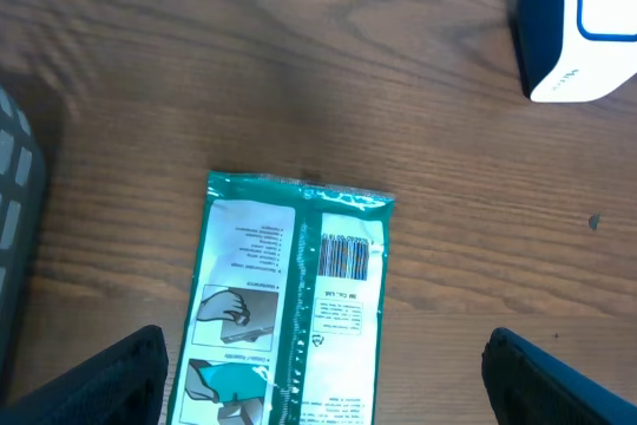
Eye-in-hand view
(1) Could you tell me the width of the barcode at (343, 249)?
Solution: 3.5 centimeters.
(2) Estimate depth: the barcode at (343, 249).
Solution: 27.8 centimeters.
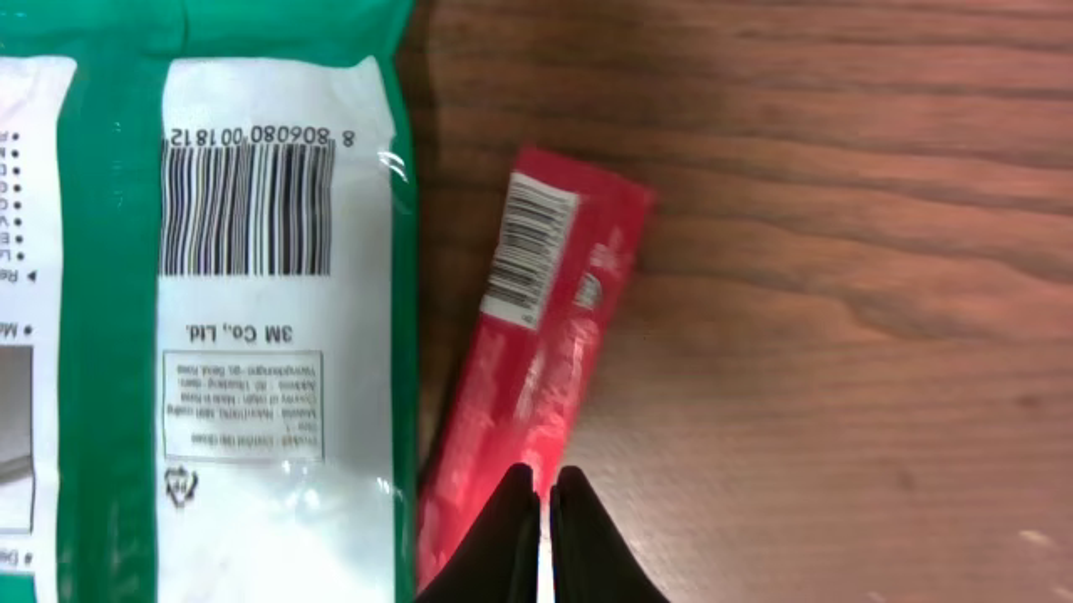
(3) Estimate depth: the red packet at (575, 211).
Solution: 12.6 centimeters.
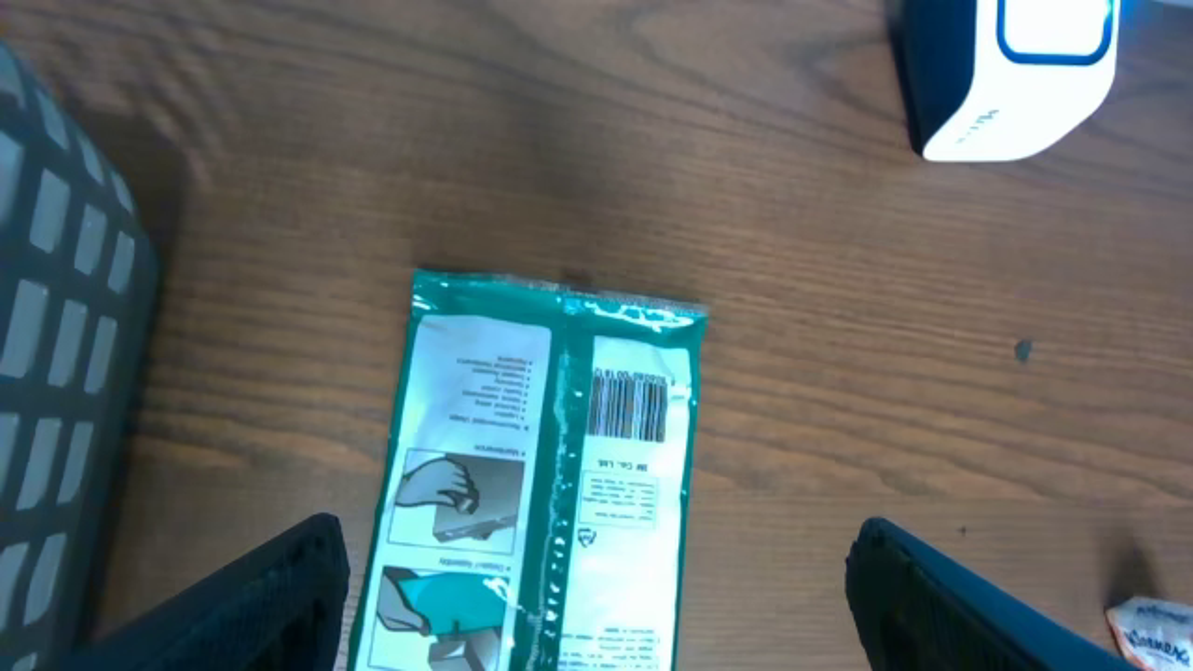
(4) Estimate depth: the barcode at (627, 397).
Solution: 27.7 centimeters.
